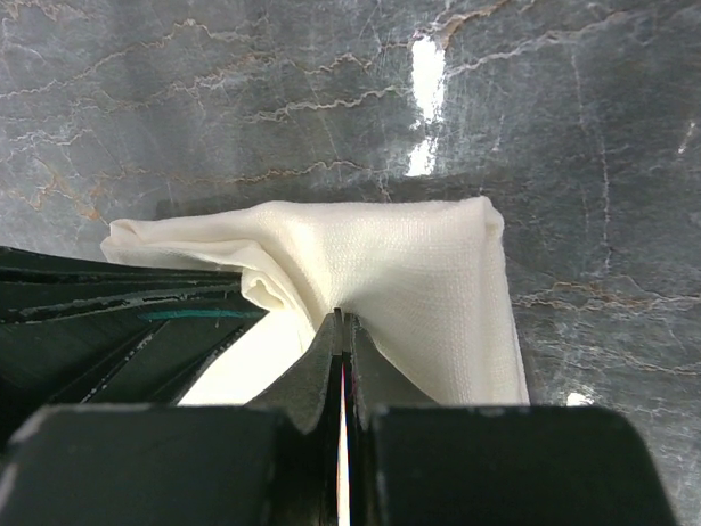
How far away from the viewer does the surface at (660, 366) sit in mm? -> 111
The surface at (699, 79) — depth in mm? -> 82
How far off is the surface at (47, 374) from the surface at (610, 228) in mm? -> 148
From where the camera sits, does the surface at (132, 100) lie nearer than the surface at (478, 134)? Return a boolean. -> false
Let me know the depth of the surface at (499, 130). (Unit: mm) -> 103
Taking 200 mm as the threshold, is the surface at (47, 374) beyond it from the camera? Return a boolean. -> false
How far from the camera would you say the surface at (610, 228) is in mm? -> 101
